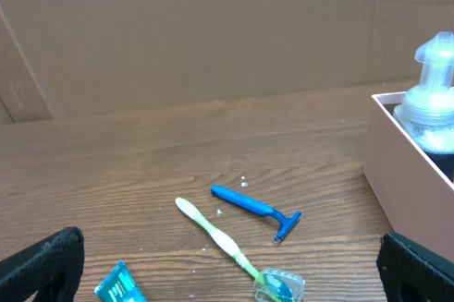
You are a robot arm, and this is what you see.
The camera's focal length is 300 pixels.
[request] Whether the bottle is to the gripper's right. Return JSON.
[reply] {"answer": true}
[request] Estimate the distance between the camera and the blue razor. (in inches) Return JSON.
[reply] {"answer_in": 13.8}
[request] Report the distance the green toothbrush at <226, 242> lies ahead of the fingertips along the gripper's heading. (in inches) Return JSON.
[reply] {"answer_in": 5.8}
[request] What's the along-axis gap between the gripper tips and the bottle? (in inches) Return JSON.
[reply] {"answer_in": 6.1}
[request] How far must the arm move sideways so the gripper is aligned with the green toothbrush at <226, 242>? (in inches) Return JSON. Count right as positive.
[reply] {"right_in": -0.3}
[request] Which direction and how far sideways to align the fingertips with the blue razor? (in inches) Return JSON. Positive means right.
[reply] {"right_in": -0.4}
